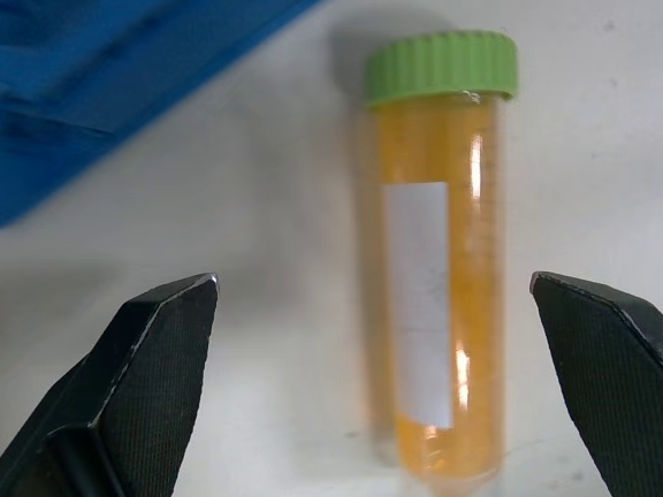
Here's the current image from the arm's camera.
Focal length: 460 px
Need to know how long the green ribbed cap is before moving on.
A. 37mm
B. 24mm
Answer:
A.
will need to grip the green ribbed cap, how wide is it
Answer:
13mm
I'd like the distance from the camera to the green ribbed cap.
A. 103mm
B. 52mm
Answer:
A.
